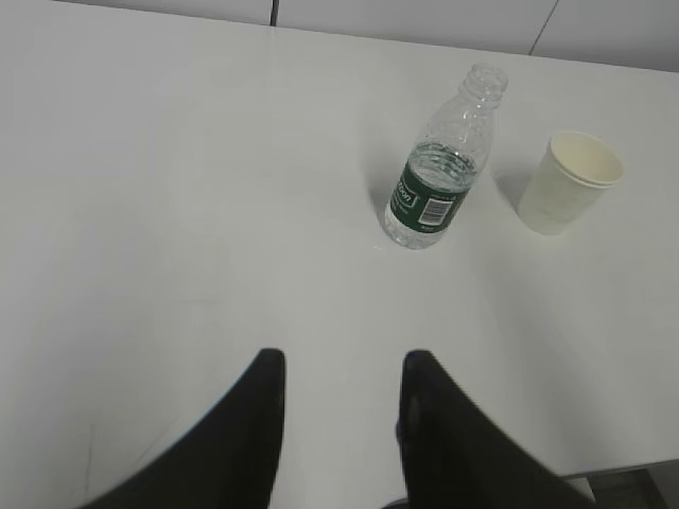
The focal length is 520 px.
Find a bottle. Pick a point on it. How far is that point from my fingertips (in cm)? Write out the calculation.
Where the fingertips would meet: pixel (349, 374), depth ~ 12.0 cm
Bottle: pixel (440, 176), depth ~ 40.2 cm
Forward = object depth - fingertip depth = 40.2 - 12.0 = 28.2 cm
Right of the fingertips ~ 7.6 cm
Down from the fingertips ~ -7.8 cm
Distance = sqrt(forward**2 + right**2 + down**2) = sqrt(28.2**2 + 7.6**2 + (-7.8)**2) = 30.2 cm
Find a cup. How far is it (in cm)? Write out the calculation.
Pixel: (572, 180)
Edge pixels: (542, 159), (588, 209)
Size in pixels = sqrt((588 - 542)**2 + (209 - 159)**2) = 68 px
Real size ~ 6.1 cm
Depth = focal length * real size / size in pixels = 520 * 6.1 / 68 = 46.6 cm
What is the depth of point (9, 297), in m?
0.364
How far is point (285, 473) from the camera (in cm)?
32.6
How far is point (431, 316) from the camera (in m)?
0.425
